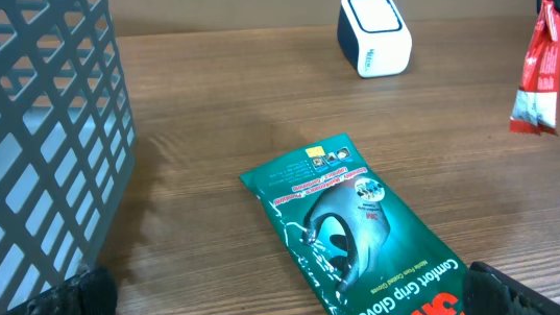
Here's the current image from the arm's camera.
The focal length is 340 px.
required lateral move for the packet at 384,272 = right
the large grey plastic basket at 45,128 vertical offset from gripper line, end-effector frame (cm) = up 0.5
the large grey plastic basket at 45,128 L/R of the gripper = left
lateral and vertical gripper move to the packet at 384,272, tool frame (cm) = right 7.9; down 13.8
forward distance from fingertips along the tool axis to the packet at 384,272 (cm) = 14.5
